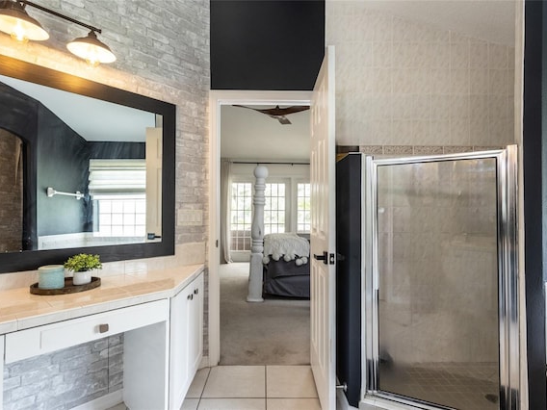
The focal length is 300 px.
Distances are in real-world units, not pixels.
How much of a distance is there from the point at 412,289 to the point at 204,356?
1661mm

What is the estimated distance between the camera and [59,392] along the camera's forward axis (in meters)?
1.64

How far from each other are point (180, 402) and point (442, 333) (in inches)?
68.2

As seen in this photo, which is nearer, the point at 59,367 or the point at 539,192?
the point at 539,192

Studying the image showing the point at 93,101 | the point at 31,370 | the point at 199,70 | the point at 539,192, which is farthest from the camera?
the point at 199,70

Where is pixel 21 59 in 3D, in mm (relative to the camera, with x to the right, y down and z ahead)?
(-1341, -777, 1578)

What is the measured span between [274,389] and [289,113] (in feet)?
9.35

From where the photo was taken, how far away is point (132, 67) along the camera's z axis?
6.55ft

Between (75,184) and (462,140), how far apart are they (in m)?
2.76

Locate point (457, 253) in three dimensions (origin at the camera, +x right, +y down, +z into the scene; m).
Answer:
(1.24, 0.33, 2.02)

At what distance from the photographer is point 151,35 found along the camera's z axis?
2.07 m

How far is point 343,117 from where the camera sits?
2.35m

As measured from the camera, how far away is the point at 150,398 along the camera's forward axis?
1603mm

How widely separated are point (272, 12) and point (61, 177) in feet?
6.40

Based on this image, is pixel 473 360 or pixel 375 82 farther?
pixel 375 82

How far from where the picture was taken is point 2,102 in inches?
59.5

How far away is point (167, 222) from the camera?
6.97 ft

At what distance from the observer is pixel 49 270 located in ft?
4.73

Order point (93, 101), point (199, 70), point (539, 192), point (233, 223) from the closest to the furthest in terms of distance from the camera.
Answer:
point (539, 192) < point (93, 101) < point (199, 70) < point (233, 223)

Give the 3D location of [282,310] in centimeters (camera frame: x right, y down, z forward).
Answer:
(11, 130, 367)

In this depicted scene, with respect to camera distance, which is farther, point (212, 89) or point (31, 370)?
point (212, 89)

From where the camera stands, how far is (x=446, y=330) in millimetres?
2036

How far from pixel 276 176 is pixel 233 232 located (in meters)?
1.75
